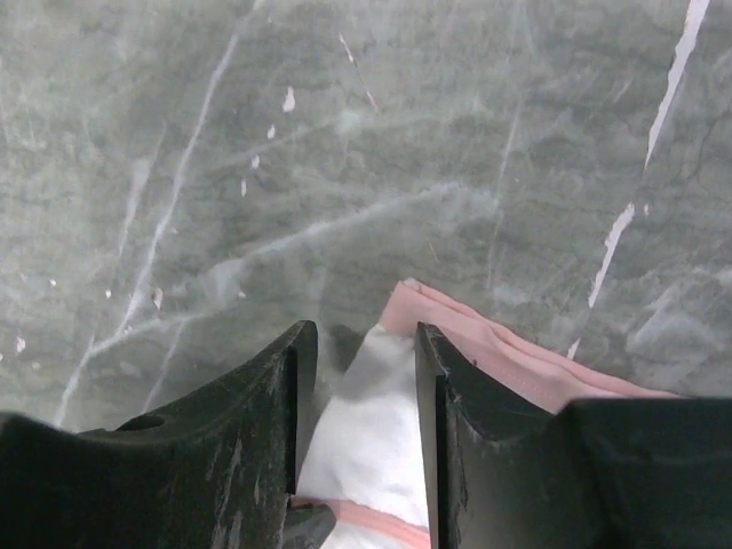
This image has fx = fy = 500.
**Depth estimate for the spot at pixel (577, 225), please.**
Roughly 13.7 cm.

**What is the depth value of the spot at pixel (30, 343)?**
It's 19.5 cm away.

**Depth order question: does the spot at pixel (331, 308) come after the spot at pixel (34, 398) going away from the camera? Write 1 for yes and 0 for no.**
0

